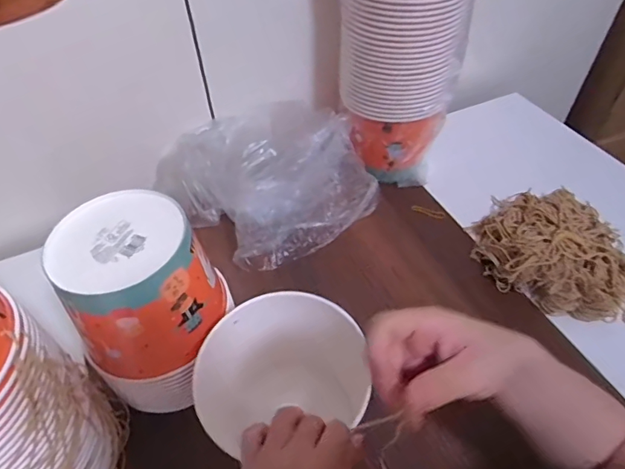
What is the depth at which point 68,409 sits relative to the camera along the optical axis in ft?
1.378

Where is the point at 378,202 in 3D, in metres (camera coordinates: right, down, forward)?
(0.109, -0.053, 0.738)

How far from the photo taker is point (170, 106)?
72.1 centimetres

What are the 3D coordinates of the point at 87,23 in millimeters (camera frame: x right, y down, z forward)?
(-314, -294, 628)

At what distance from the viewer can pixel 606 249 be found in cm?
60.7

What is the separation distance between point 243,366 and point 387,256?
277 mm

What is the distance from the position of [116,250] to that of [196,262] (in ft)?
0.245

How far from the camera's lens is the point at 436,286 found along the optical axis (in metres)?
0.637

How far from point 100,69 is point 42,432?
0.509 metres

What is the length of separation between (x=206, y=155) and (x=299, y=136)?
0.470 ft

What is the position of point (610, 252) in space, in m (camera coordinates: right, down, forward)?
(0.402, 0.024, 0.608)

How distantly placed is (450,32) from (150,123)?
1.566 ft

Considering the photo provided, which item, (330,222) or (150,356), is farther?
(330,222)

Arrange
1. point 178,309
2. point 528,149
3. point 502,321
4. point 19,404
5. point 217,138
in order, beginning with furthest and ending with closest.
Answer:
point 528,149
point 217,138
point 502,321
point 178,309
point 19,404

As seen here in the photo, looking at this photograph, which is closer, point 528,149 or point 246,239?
point 246,239

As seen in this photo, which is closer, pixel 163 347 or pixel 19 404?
pixel 19 404

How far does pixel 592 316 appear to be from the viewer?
0.592m

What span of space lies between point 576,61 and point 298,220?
43.81 inches

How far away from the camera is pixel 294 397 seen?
519 millimetres

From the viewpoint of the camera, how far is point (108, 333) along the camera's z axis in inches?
16.90

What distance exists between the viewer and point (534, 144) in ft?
3.044

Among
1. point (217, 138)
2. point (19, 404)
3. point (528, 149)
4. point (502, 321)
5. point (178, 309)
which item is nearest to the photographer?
point (19, 404)

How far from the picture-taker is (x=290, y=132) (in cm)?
68.5
